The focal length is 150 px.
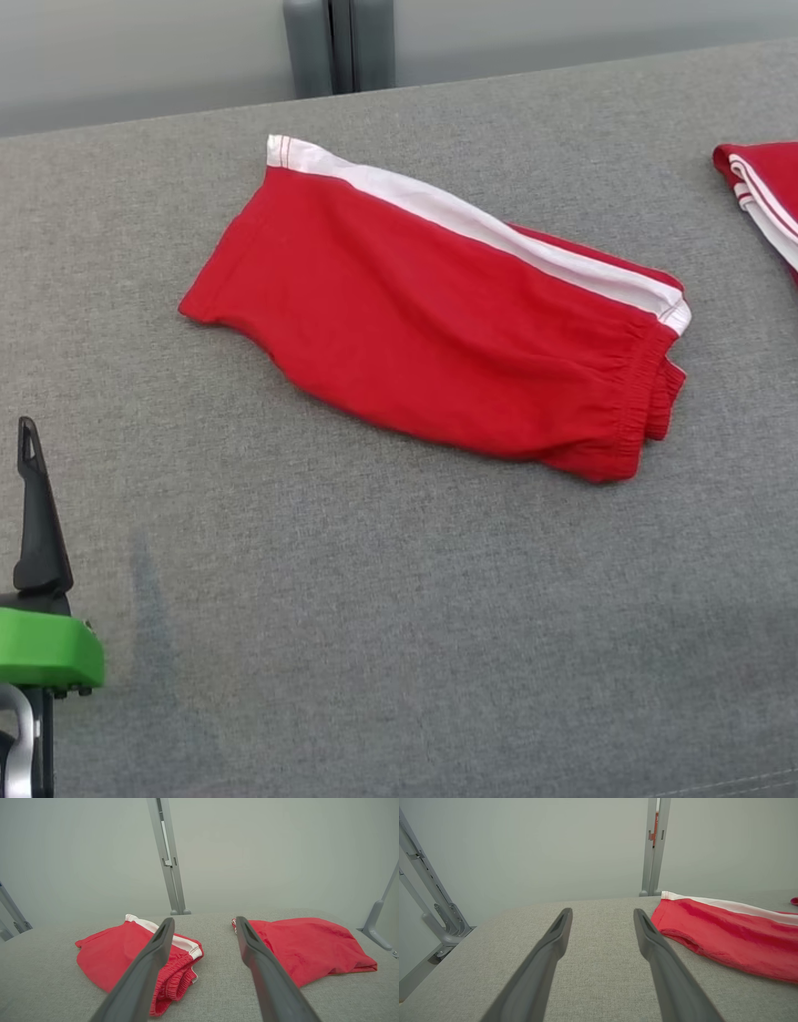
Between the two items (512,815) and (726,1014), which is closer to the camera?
(726,1014)

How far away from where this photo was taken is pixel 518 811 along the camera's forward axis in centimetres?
55.4

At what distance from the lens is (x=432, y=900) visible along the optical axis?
72.4cm

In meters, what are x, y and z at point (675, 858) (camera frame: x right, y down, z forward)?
(0.330, -0.198, 0.643)

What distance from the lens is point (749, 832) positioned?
1.904 feet

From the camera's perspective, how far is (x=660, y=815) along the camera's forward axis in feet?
1.842

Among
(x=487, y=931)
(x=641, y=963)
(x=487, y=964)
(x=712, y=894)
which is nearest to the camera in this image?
(x=641, y=963)

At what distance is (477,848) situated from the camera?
622 millimetres

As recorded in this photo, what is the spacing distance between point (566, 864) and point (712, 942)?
58.2 centimetres

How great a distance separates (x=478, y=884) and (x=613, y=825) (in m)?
0.672

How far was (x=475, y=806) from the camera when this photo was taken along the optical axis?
1.781 ft

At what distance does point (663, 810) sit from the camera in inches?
21.80

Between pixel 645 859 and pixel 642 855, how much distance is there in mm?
24

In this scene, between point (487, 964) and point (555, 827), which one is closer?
point (487, 964)

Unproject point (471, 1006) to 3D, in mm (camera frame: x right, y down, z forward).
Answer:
(-172, 138, 195)

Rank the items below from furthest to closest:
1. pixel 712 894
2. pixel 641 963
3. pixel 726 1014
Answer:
1. pixel 712 894
2. pixel 641 963
3. pixel 726 1014

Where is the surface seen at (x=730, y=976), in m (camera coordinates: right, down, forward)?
(0.180, 0.099, 0.199)

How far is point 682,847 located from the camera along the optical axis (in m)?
0.619

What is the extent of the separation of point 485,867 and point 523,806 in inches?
12.68

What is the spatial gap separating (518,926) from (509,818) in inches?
18.39

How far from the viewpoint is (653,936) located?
8.0 cm

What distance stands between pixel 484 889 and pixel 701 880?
1029 millimetres

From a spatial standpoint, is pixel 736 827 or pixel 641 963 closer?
pixel 641 963
